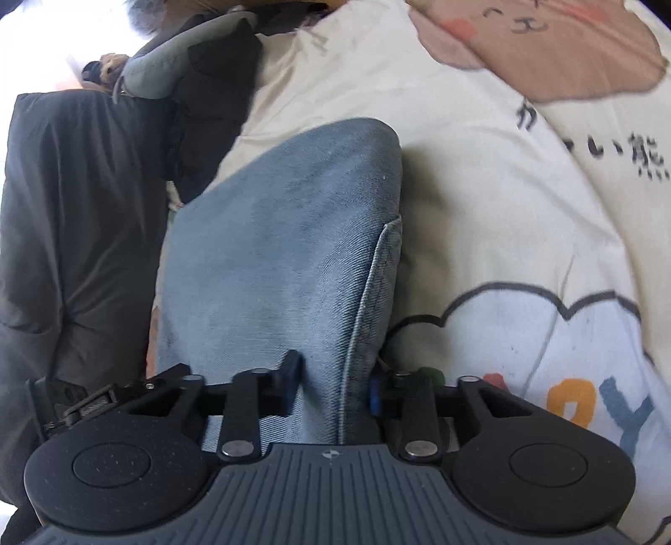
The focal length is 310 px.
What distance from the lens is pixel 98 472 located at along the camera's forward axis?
38mm

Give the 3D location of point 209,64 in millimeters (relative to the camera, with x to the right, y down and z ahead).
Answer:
(-167, -293, 318)

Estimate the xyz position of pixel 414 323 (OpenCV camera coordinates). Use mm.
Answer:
(40, 20, 153)

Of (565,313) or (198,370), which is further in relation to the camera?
(198,370)

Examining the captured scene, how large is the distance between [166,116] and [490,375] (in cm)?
55.7

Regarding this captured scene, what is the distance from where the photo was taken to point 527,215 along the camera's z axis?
115mm

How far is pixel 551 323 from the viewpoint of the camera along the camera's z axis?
0.101 meters

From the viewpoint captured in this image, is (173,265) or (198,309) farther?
(173,265)

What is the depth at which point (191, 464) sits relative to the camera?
0.156 ft

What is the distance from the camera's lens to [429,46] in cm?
17.1

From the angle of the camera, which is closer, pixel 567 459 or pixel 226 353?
pixel 567 459

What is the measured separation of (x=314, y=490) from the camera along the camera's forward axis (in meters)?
0.045

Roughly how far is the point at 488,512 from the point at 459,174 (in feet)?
0.484

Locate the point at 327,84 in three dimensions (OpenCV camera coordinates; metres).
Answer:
(-0.007, -0.188, 0.252)

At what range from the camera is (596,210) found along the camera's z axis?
0.299 feet

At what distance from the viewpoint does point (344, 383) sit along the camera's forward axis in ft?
0.334

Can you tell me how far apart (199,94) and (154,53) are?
152 millimetres

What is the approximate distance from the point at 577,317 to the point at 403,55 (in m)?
0.215

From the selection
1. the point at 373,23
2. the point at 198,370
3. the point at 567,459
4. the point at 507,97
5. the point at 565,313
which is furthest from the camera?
the point at 373,23

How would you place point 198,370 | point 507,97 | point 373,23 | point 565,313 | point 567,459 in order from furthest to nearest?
point 373,23, point 198,370, point 507,97, point 565,313, point 567,459

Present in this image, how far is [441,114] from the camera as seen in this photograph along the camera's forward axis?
0.157 meters

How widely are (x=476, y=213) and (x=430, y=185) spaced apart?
34mm

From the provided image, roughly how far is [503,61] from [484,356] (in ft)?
0.546
